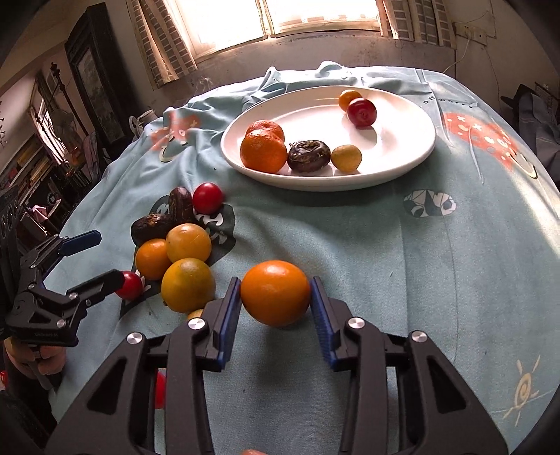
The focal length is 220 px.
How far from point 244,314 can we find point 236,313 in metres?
0.04

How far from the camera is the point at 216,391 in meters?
0.10

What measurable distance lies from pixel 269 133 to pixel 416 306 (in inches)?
7.25

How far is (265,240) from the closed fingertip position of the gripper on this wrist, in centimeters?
4.6

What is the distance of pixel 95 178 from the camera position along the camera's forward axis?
1381 mm

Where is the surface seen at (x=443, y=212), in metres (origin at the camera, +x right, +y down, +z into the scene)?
(0.132, -0.012, 0.133)

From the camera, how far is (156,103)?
3.947 ft

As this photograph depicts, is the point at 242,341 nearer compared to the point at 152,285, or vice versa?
the point at 242,341

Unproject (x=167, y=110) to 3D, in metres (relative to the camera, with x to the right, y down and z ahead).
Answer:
(-0.283, -0.304, 0.441)

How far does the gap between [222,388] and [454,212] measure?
21.0 cm

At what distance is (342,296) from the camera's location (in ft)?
0.37

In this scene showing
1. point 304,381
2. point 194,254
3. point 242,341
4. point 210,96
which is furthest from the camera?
point 210,96

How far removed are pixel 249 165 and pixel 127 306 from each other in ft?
0.60

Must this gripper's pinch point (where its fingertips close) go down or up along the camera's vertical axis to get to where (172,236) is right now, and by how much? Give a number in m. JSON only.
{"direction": "up", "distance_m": 0.030}

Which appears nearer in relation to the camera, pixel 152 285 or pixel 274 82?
pixel 152 285

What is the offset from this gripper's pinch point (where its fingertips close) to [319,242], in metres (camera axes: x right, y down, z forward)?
(0.027, -0.027, 0.011)

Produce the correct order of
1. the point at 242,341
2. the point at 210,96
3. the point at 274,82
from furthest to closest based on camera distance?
the point at 274,82
the point at 210,96
the point at 242,341

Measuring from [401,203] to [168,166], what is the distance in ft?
1.10

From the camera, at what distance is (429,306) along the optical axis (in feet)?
0.33

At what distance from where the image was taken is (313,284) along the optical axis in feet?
0.37

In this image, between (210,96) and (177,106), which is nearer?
(210,96)

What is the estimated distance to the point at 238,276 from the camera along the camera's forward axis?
6.23 inches

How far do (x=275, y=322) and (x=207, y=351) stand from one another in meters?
0.05

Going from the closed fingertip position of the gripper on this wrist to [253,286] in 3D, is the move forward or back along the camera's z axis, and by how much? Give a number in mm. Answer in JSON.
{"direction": "back", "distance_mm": 22}

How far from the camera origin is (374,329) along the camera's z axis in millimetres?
71

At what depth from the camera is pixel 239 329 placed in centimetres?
13.1

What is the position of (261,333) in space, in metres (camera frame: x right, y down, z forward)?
(-0.010, 0.067, 0.125)
